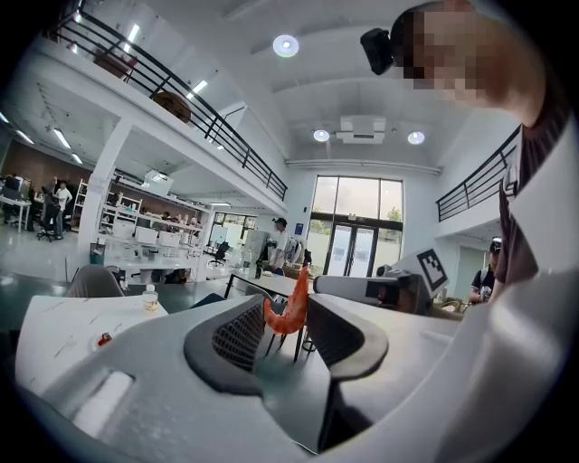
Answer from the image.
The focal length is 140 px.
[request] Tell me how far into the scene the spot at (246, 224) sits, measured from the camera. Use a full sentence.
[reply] The distance between the lens and the spot at (246, 224) is 639 centimetres.
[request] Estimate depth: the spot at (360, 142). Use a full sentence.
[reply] The estimated depth of the spot at (360, 142) from the camera is 400 centimetres.
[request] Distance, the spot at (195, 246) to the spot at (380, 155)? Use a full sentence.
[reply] distance from the spot at (195, 246) to the spot at (380, 155) is roughly 658 centimetres
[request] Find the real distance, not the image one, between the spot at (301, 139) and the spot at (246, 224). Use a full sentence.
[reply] The spot at (246, 224) lies at a distance from the spot at (301, 139) of about 453 centimetres.
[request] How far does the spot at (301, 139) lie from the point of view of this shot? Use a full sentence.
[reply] The image puts the spot at (301, 139) at a depth of 507 centimetres.
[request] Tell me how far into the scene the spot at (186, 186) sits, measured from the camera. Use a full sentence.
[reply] The z-distance from the camera to the spot at (186, 186) is 402 centimetres.
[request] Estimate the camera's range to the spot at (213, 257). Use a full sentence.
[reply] The scene depth at the spot at (213, 257) is 594 centimetres.
